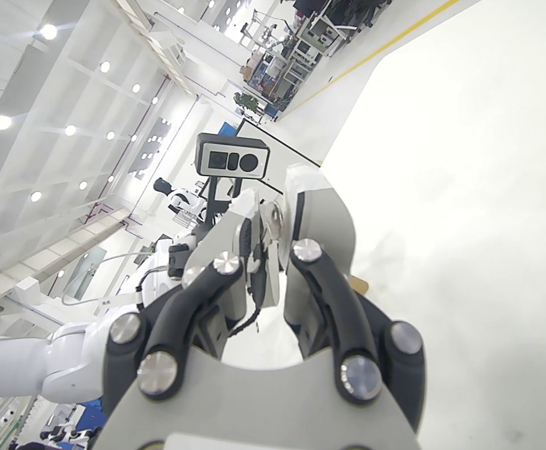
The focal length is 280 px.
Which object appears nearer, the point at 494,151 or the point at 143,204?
the point at 494,151

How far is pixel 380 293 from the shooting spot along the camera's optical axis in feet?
0.97

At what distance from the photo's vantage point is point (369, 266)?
33.2cm

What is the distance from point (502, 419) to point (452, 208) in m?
0.16

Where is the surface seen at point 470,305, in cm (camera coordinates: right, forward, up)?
(13.8, 20.7, -5.6)

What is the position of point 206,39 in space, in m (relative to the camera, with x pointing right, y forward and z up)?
(-1.371, 5.167, 3.857)

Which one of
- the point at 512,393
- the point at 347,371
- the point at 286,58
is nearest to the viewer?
the point at 347,371

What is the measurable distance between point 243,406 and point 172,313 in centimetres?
2.9

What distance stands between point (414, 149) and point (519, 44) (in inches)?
5.60

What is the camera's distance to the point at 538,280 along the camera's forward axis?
175 mm

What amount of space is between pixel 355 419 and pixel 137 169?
7365mm

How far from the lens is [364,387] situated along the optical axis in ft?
0.21

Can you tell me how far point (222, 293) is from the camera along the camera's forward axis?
89 mm

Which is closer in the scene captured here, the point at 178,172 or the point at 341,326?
the point at 341,326

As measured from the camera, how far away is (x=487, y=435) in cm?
16.3

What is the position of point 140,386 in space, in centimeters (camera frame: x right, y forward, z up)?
(-3.0, 6.2, -3.6)

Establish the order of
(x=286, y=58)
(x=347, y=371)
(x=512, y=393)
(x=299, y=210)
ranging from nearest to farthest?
(x=347, y=371)
(x=299, y=210)
(x=512, y=393)
(x=286, y=58)

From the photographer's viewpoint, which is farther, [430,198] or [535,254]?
[430,198]

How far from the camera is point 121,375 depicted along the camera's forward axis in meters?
0.07

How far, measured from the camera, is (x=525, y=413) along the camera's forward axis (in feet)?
0.50

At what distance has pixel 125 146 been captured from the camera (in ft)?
20.19

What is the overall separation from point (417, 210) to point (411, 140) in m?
0.12

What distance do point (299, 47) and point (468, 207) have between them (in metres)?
6.53
